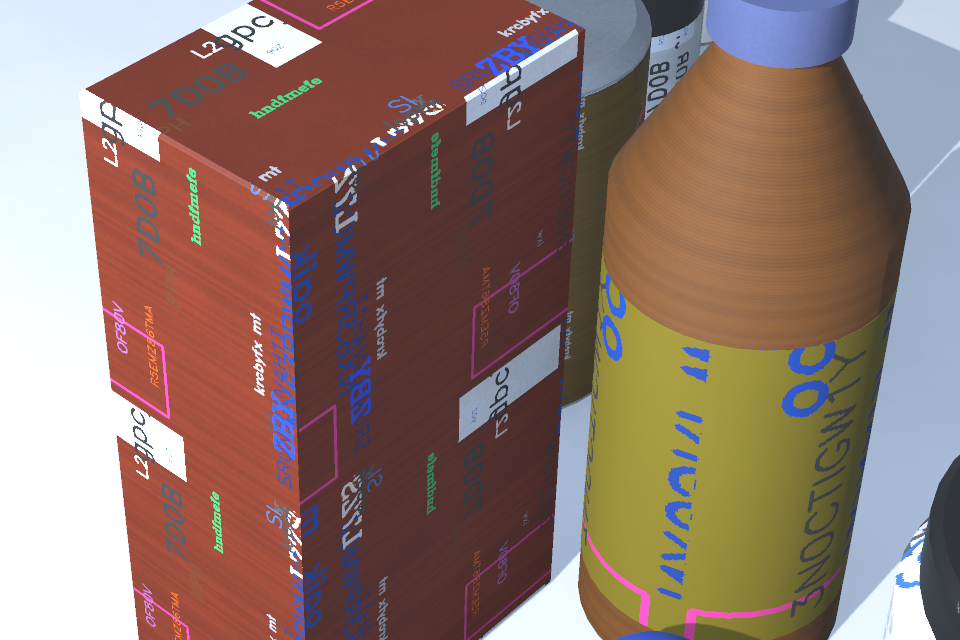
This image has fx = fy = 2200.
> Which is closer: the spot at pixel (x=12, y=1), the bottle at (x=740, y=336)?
the bottle at (x=740, y=336)
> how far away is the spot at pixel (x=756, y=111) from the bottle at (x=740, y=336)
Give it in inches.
roughly 1.9 inches
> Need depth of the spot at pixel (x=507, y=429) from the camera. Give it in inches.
roughly 19.6 inches
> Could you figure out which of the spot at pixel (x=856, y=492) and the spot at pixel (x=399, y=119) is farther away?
the spot at pixel (x=856, y=492)
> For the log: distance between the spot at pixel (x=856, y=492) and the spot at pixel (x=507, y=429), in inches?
roughly 3.3 inches
